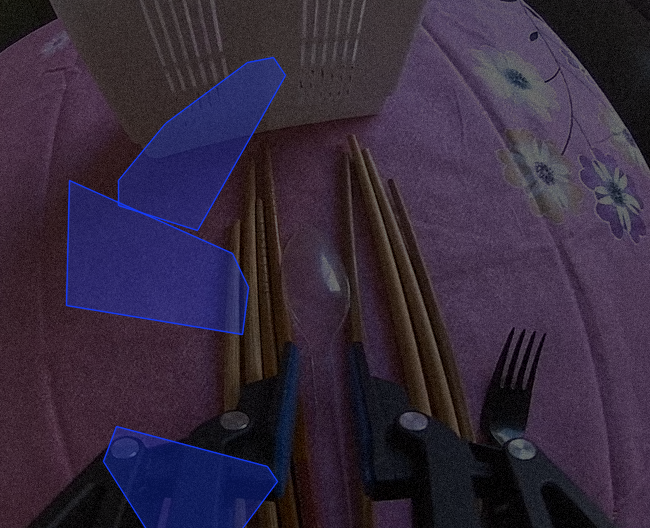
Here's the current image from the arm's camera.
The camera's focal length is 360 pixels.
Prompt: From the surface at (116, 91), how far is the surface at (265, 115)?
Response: 0.071 m.

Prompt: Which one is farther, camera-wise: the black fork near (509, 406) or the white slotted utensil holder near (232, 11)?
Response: The black fork.

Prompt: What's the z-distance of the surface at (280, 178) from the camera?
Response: 0.164 m.

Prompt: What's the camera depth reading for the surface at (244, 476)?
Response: 0.064 m.

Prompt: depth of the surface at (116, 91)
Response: 0.110 m.

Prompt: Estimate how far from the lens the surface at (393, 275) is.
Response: 0.148 m.

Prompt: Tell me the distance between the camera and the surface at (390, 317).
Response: 0.147 m.

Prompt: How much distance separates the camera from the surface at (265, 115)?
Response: 0.157 m.

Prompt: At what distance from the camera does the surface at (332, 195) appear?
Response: 0.163 m.

